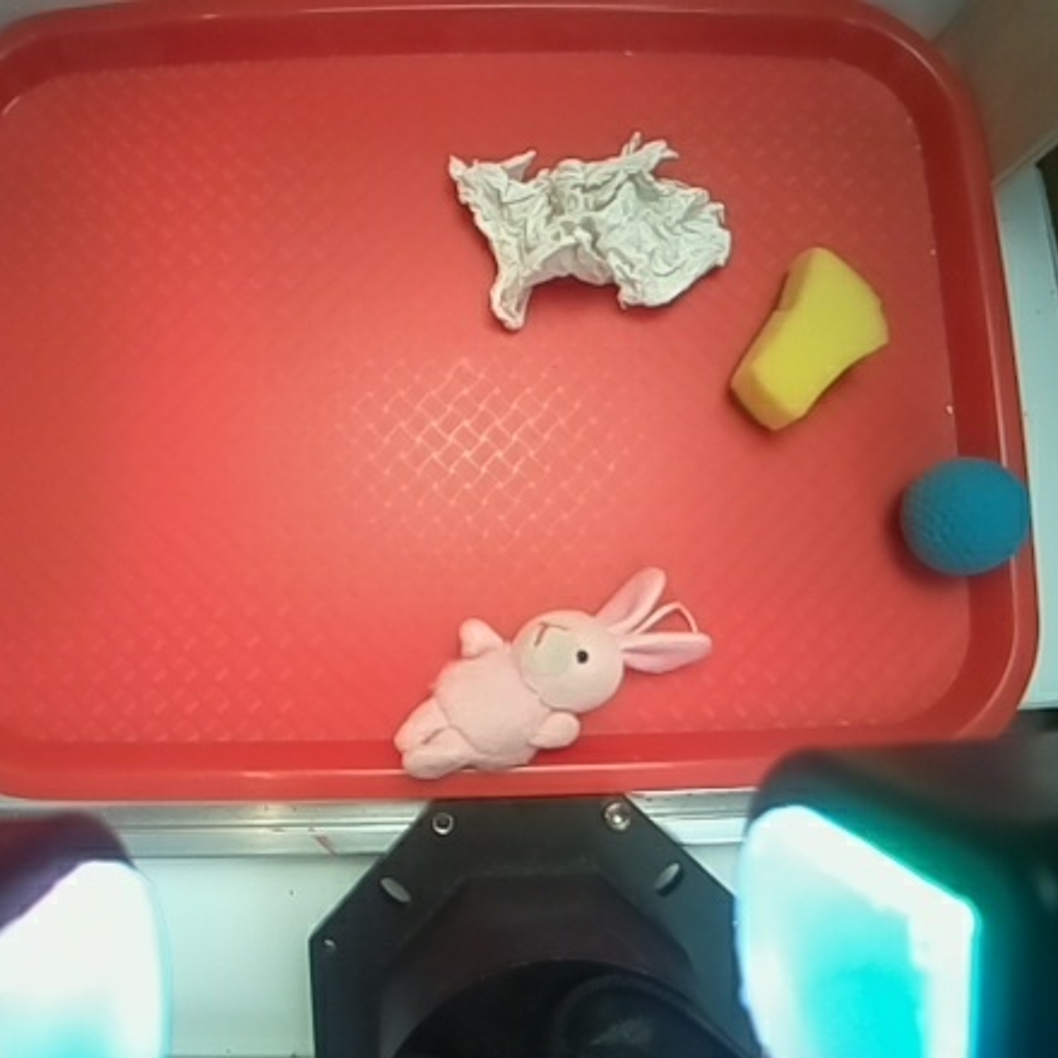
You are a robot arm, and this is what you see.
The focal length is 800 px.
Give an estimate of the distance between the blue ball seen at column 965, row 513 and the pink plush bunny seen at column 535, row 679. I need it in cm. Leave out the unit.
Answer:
15.2
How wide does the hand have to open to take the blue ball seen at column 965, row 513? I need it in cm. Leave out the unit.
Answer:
3.9
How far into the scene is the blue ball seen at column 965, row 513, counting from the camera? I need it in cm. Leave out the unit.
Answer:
25.3
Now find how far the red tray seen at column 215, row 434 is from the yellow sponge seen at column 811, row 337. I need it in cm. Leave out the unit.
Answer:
21.0
